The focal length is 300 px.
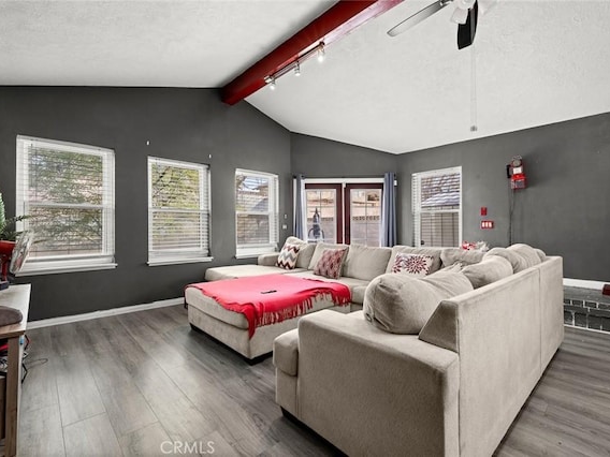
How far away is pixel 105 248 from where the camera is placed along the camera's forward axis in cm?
408

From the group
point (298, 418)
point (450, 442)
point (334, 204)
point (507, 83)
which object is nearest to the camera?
point (450, 442)

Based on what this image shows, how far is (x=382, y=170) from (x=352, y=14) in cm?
407

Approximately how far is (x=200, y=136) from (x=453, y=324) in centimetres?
467

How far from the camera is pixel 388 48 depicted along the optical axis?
3.36 m

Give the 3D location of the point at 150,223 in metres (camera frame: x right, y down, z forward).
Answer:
(-2.18, -0.07, 4.41)

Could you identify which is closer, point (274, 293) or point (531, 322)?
point (531, 322)

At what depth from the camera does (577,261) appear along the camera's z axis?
4405mm

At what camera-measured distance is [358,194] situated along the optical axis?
651 centimetres

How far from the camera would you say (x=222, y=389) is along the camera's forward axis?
2.14m

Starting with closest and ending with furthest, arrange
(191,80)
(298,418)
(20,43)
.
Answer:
(298,418)
(20,43)
(191,80)

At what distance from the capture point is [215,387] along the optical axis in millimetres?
2175

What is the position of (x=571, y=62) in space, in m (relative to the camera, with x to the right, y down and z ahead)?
(2.88, -1.79, 3.19)

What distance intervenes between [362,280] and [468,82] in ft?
9.38

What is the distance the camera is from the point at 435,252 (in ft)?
11.3

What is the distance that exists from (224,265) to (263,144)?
2.33 metres

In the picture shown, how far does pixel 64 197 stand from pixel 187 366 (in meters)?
2.74

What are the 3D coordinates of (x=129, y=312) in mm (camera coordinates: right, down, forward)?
(-2297, 1106, 4082)

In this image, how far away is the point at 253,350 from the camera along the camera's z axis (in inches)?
99.3

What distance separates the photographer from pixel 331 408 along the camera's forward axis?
1488 millimetres

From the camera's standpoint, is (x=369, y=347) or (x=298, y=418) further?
(x=298, y=418)

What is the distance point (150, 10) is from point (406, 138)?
4557 millimetres

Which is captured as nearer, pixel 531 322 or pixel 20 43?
pixel 531 322
